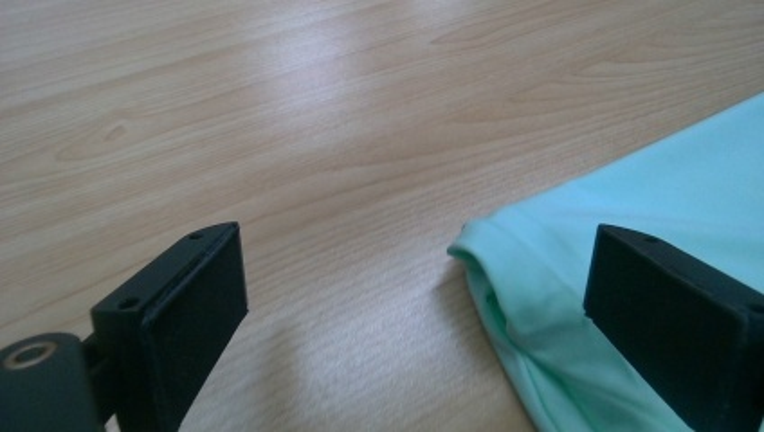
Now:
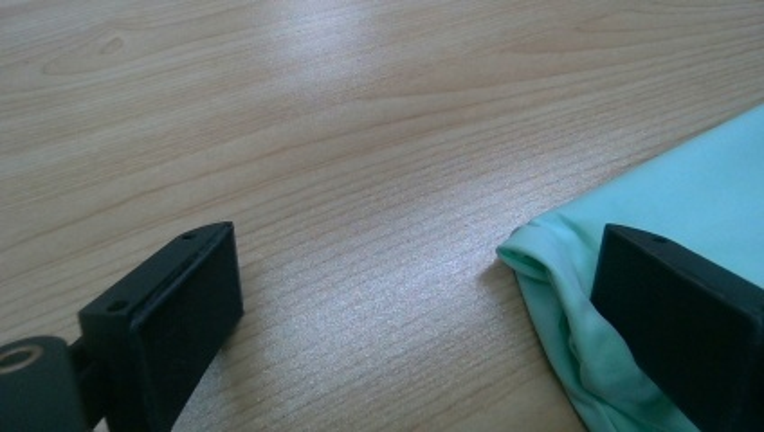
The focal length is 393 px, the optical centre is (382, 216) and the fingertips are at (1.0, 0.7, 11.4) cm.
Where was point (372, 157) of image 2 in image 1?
[336, 220]
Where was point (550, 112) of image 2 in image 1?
[487, 173]
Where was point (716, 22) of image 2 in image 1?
[624, 89]
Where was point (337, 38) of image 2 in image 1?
[308, 117]
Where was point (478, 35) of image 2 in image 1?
[427, 108]
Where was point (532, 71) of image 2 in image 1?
[472, 138]
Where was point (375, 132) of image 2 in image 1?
[339, 198]
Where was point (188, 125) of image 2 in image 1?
[181, 199]
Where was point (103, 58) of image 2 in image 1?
[108, 144]
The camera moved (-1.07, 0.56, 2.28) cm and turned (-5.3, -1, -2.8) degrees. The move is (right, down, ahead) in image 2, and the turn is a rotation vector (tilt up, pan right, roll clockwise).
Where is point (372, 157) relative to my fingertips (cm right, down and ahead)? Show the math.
Same point in image 1: (336, 220)
Lens distortion: small
Corrected for the turn = (336, 220) rotated by (5.3, 1, 2.8) degrees = (344, 182)
Shift in x = 344 - 372 = -28 px
Pixels from centre = 344 - 382 = -38 px
Depth = (focal length * move right - pixels from centre * move ahead) / shift = (393 * (-1.07) - (-38) * 2.28) / (-28) = (-420.51 - (-86.64)) / (-28) = -333.87 / (-28) = 11.9 cm
Right of the camera = (x - centre x) * depth / focal length = (372 - 382) * 11.9 / 393 = -0.3 cm
Down from the camera = (y - centre y) * depth / focal length = (157 - 216) * 11.9 / 393 = -1.8 cm
Offset = (right, down, depth) - fingertips = (-0.3, -1.8, 11.9) - (1.0, 0.7, 11.4) = (-1.3, -2.5, 0.5) cm
Is that point where the fingertips would close? no
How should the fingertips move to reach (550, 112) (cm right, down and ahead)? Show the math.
Same point in image 1: (487, 173)
Lens distortion: small
Corrected for the turn = (487, 173) rotated by (5.3, 1, 2.8) degrees = (499, 141)
Shift in x = 499 - 550 = -51 px
Pixels from centre = 499 - 382 = 117 px
Depth = (focal length * move right - pixels from centre * move ahead) / shift = (393 * (-1.07) - 117 * 2.28) / (-51) = (-420.51 - 266.76) / (-51) = -687.27 / (-51) = 13.5 cm
Right of the camera = (x - centre x) * depth / focal length = (550 - 382) * 13.5 / 393 = 5.8 cm
Down from the camera = (y - centre y) * depth / focal length = (112 - 216) * 13.5 / 393 = -3.6 cm
Offset = (right, down, depth) - fingertips = (5.8, -3.6, 13.5) - (1.0, 0.7, 11.4) = (4.8, -4.3, 2.1) cm
Is that point where the fingertips would close? no
